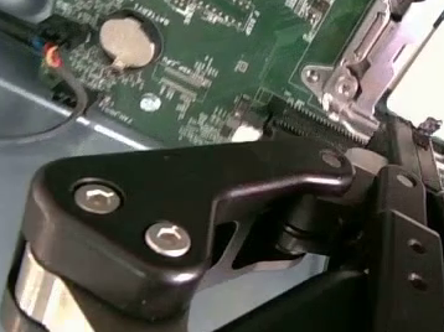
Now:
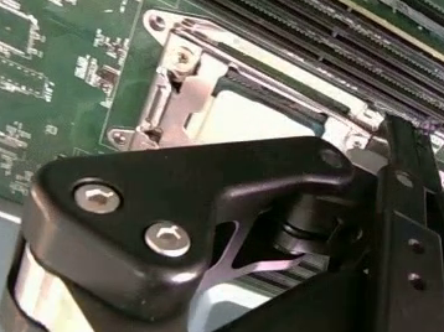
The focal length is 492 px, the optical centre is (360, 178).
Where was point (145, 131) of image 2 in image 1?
[347, 66]
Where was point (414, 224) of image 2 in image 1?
on the gripper
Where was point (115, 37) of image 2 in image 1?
out of view
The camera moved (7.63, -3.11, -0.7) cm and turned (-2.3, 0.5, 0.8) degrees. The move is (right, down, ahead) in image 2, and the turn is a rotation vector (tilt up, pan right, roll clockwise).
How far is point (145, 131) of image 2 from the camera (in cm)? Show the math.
In image 1: (347, 66)
Lens distortion: small
Without the rotation = (347, 66) rotated by (2.3, -0.5, -0.8) degrees = (341, 45)
Disparity in x = 341 − 145 = 196 px
Pixels from centre = 341 − 360 = -19 px
Depth = (focal length × move right − pixels from centre × move ahead) / disparity = (492 × 7.63 − (-19) × (-0.7)) / 196 = (3753.96 − 13.3) / 196 = 3740.66 / 196 = 19.1 cm
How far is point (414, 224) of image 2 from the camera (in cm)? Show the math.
In image 1: it moves with the camera, so can't triangulate
Depth ≈ 9.9 cm
